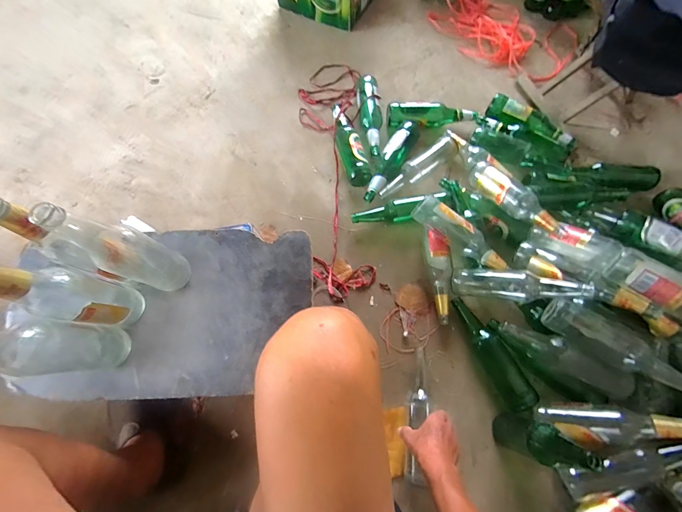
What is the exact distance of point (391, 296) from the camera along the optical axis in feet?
2.61

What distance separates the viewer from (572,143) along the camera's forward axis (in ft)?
3.00

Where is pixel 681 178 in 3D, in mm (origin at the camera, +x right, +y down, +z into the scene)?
(1102, -251, 1007)

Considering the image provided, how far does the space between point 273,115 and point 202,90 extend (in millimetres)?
275

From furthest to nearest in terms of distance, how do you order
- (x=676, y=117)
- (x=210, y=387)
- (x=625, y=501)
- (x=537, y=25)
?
(x=537, y=25) → (x=676, y=117) → (x=625, y=501) → (x=210, y=387)

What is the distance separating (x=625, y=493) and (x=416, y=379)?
426 mm

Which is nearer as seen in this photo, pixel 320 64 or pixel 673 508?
pixel 673 508

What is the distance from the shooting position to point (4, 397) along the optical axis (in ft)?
2.41

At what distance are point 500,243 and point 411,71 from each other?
2.165 feet

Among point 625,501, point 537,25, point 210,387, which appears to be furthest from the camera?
point 537,25

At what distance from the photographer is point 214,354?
540 mm

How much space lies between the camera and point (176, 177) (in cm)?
92.0

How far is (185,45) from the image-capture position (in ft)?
3.63

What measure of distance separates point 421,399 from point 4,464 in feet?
2.07

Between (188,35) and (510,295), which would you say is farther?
(188,35)

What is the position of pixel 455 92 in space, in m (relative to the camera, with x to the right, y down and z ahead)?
(0.379, -0.540, 1.028)

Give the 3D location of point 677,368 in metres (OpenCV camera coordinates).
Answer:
(0.645, 0.216, 0.598)

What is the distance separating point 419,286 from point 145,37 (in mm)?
1304

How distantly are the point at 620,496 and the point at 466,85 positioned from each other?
3.696ft

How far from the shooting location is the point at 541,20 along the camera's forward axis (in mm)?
1156

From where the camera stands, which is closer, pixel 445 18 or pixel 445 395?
pixel 445 395

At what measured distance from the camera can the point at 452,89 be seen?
1030 millimetres

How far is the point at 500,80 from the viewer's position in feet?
3.44
